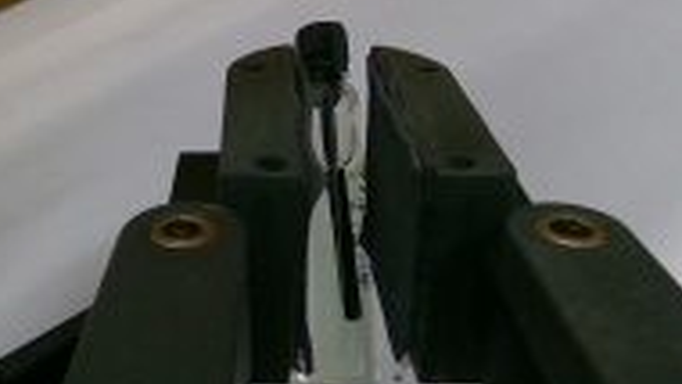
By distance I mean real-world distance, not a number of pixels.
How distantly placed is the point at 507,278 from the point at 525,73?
131mm

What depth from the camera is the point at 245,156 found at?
0.267ft

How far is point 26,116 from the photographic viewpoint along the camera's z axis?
174mm

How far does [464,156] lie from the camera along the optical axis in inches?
3.31

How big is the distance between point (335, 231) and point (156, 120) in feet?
0.323

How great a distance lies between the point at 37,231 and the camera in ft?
0.526

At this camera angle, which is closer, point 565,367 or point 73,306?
point 565,367

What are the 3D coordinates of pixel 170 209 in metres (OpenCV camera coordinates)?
(-0.017, 0.002, 0.076)

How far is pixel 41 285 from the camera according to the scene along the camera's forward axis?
15.4 cm

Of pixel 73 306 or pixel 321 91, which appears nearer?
pixel 321 91

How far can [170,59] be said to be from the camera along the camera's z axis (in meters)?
0.188

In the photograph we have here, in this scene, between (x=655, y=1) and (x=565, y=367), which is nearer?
(x=565, y=367)

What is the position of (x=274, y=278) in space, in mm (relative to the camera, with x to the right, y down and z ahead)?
(-7, 9, 83)

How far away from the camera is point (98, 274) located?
0.515ft

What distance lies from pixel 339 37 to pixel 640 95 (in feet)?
0.411

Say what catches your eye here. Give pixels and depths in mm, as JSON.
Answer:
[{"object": "black cap", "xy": [324, 52], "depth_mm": 98}]

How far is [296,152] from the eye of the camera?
0.081m
